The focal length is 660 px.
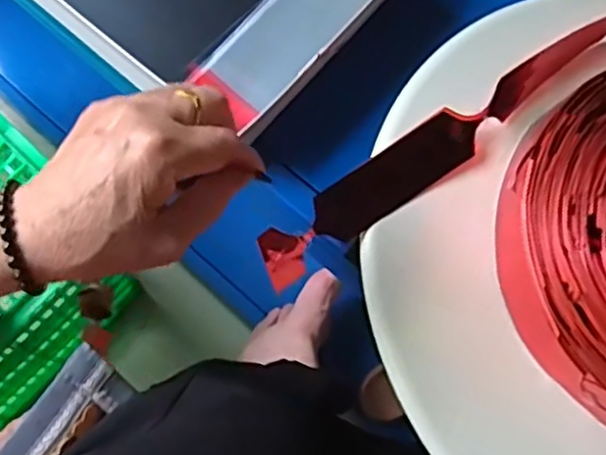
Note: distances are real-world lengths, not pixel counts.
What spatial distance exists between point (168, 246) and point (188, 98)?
0.068 meters

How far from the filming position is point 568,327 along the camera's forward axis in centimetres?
39.6

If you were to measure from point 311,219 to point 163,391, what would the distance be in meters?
0.232

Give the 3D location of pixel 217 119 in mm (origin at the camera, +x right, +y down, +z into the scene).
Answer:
(-41, -51, 305)

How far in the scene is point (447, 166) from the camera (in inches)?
17.64

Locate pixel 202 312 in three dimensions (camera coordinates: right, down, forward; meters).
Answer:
(-0.184, 0.150, 1.187)

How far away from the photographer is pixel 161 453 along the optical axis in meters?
0.543

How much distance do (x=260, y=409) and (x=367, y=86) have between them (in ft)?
0.936

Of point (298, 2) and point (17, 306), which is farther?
point (17, 306)

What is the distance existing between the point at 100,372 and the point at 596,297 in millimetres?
383

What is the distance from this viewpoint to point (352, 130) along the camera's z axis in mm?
481

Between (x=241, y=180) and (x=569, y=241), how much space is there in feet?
0.685

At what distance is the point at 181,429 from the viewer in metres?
0.555

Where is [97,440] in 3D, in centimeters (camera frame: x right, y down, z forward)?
(-16.6, 17.0, 52.9)

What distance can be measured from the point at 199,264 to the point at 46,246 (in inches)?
25.62

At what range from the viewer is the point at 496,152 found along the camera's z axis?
1.527 ft

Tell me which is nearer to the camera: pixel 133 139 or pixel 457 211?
pixel 133 139

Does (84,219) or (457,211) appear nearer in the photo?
(84,219)

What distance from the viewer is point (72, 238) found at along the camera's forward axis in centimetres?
27.2

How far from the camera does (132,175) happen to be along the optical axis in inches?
10.58

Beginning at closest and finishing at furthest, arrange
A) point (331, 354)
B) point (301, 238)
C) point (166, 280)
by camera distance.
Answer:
point (301, 238) < point (331, 354) < point (166, 280)

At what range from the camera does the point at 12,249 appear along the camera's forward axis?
269mm

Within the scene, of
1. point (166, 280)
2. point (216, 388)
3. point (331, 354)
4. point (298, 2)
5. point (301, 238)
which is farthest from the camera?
point (166, 280)
